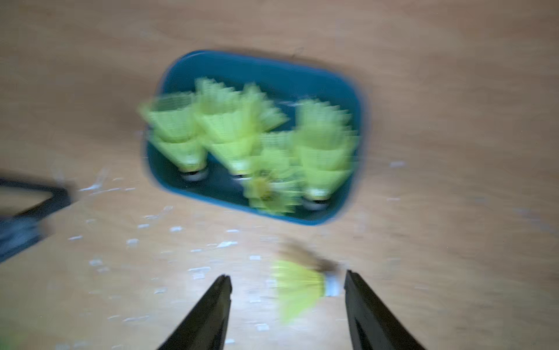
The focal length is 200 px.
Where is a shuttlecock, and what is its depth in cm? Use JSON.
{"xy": [166, 112], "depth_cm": 21.0}
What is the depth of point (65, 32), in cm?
33.8
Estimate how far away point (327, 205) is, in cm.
23.2
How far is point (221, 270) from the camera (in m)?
0.265
